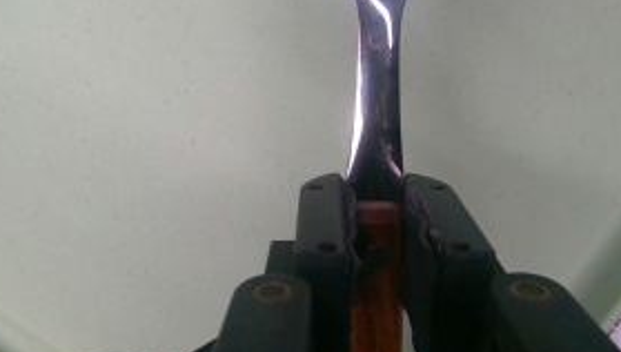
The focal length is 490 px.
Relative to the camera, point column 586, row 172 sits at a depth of 13 cm.
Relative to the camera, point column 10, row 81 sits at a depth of 16 cm.
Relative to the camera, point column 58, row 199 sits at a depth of 16 cm.
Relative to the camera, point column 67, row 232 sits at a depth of 16 cm.
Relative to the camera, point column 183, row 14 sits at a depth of 15 cm.
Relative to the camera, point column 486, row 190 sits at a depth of 14 cm.
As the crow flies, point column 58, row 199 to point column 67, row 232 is 1 cm.
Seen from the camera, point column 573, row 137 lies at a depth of 13 cm.
